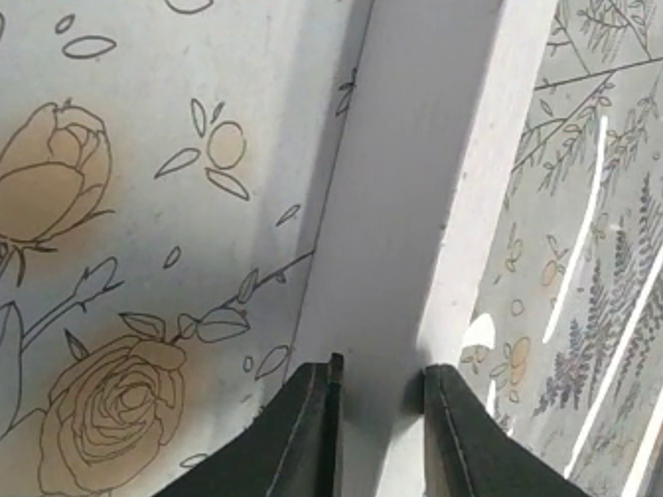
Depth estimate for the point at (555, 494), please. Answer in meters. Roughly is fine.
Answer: 0.08 metres.
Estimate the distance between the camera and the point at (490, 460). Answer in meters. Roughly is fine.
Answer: 0.09 metres.
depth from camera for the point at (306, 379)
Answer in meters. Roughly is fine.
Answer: 0.13 metres.
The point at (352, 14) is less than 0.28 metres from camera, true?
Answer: Yes.
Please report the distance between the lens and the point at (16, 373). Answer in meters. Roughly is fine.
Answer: 0.11 metres.
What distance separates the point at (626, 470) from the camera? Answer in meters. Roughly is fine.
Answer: 0.38 metres.
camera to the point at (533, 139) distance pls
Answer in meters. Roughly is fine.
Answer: 0.21 metres.
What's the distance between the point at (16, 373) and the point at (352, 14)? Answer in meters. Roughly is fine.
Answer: 0.08 metres.
